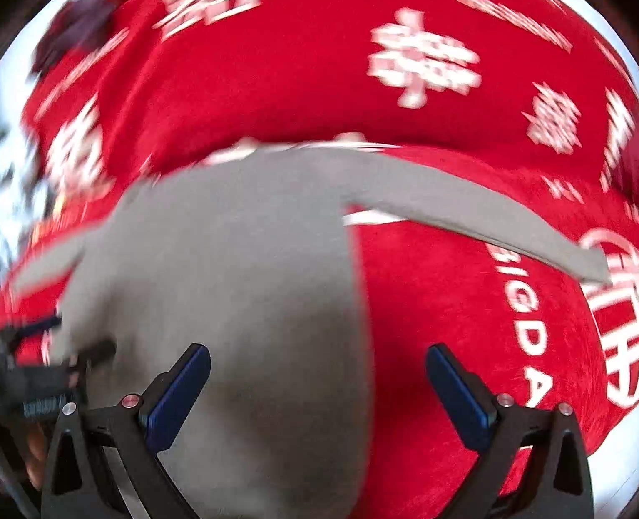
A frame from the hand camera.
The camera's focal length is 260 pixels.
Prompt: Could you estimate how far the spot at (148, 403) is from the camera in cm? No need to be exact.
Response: 6 centimetres

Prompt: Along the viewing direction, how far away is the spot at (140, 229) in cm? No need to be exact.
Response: 31 centimetres

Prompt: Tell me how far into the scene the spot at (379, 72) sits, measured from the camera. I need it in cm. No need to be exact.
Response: 32 centimetres

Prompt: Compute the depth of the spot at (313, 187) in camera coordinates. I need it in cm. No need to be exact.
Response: 31 centimetres

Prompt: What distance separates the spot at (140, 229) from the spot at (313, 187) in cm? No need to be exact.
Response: 26 centimetres

